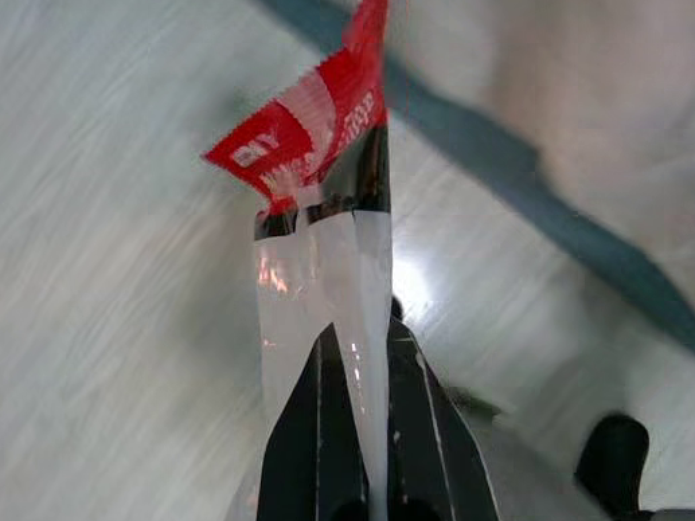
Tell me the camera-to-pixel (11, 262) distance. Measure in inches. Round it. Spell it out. Twenty-seven inches
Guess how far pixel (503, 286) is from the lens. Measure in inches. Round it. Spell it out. Twenty-five inches
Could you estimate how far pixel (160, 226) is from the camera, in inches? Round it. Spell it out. Twenty-six inches
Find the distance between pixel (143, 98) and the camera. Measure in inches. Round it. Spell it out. Twenty-six inches
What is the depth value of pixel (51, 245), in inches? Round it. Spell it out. Twenty-seven inches
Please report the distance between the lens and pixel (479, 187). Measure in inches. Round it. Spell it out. Twenty-five inches
